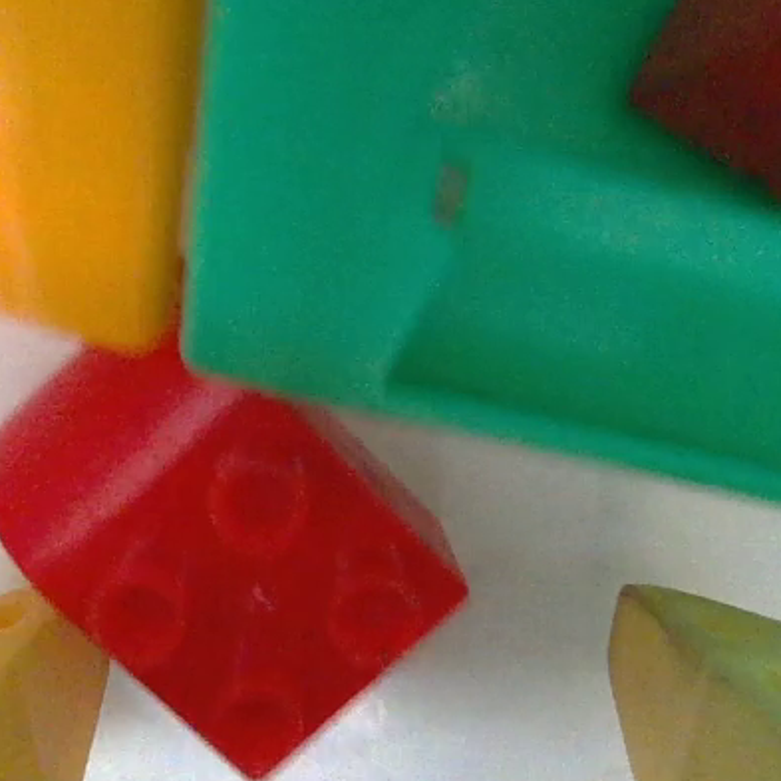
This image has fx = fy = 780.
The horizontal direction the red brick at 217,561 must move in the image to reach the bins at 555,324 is right.
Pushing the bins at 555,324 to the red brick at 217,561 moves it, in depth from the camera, farther
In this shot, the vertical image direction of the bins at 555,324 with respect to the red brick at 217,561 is up.
